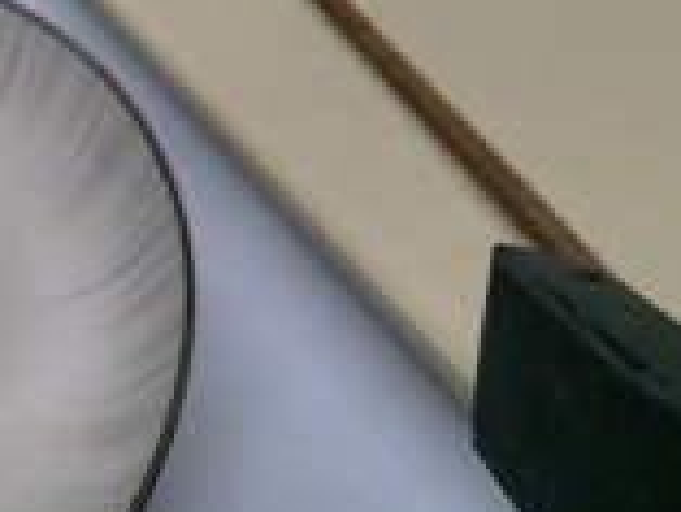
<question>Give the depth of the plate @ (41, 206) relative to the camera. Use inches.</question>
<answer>7.3 inches.</answer>
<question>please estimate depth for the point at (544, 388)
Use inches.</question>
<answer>3.7 inches.</answer>
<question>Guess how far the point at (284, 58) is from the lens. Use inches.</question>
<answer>9.0 inches.</answer>
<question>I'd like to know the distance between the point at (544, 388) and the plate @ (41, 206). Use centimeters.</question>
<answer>12.3 centimeters.</answer>
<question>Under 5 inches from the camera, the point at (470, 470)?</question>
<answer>No.</answer>
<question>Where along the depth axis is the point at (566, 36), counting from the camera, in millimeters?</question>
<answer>247 millimeters.</answer>
